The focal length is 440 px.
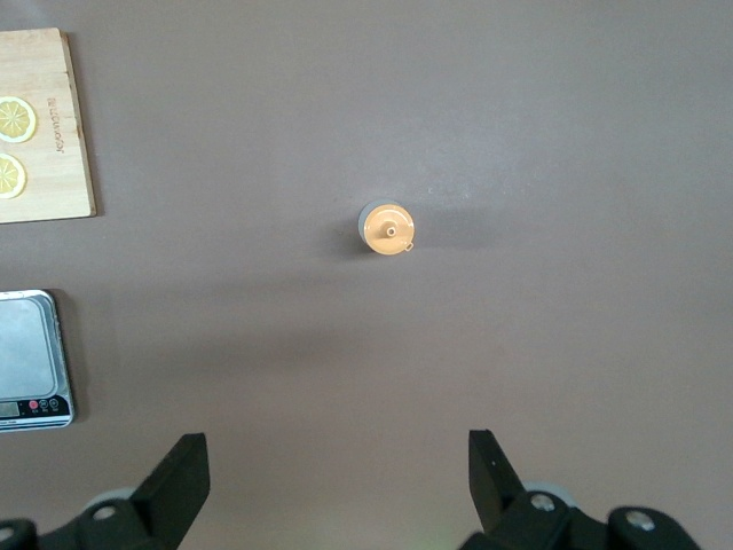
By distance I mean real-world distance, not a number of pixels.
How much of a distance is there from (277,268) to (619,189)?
487 millimetres

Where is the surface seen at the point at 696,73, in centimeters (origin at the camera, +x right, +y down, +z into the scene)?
(43.5, -27.0, 58.4)

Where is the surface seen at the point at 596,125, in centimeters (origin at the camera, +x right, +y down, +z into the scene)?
(30.7, -20.5, 59.5)

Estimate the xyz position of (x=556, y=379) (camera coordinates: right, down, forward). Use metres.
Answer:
(0.275, 0.152, 0.650)

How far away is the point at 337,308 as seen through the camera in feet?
2.083

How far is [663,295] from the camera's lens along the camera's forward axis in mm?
631

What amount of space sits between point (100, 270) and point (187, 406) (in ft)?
0.761

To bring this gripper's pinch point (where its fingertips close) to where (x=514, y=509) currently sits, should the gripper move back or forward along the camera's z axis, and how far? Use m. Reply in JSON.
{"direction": "back", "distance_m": 0.058}

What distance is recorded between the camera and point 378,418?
0.660 m

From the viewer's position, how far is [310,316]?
637 millimetres

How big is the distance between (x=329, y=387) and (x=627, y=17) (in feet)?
2.113

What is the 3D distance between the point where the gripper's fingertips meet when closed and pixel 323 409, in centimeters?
51.6

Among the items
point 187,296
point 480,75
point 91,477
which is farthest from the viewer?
point 91,477

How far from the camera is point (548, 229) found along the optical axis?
2.025ft

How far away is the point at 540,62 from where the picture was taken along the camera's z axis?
0.583 meters

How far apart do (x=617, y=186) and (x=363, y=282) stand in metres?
0.376

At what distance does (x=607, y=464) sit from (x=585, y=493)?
0.185 feet

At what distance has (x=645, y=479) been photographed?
674 mm

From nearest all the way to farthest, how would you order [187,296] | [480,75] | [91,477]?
[480,75], [187,296], [91,477]

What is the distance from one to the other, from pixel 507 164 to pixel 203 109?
419 mm

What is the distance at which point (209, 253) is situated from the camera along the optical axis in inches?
24.51

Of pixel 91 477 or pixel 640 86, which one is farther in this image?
pixel 91 477

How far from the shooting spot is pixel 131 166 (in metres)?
0.604

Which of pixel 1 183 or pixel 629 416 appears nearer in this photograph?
pixel 1 183

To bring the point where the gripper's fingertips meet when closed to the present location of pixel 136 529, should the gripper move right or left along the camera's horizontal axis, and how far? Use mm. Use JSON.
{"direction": "left", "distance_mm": 41}

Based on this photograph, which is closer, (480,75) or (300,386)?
(480,75)

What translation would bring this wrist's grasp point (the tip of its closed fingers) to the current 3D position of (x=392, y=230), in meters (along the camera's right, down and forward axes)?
(0.034, -0.107, 0.291)
